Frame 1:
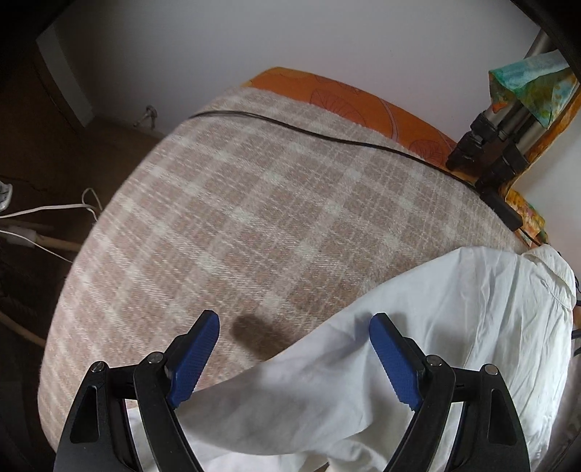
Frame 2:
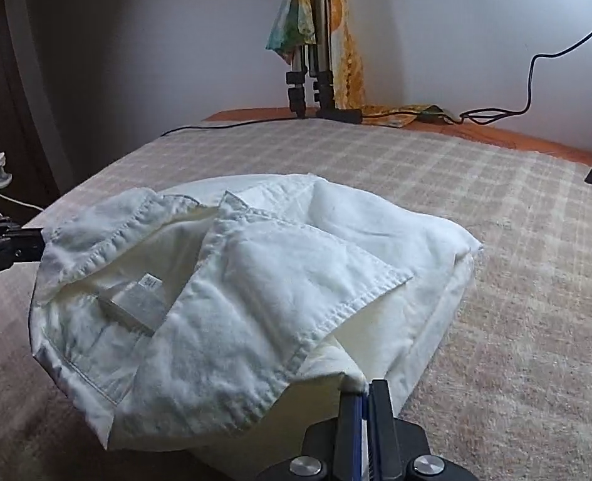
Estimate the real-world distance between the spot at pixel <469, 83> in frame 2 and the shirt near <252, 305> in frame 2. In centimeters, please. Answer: 52.4cm
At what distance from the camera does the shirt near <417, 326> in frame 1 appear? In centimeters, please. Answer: Roughly 12.7cm from the viewpoint.
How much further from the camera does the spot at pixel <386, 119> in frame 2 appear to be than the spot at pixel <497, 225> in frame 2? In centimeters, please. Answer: 25.6cm, approximately.
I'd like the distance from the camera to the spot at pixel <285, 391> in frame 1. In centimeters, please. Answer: Around 11.5cm.
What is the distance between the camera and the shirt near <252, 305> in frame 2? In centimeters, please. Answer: Around 12.2cm.
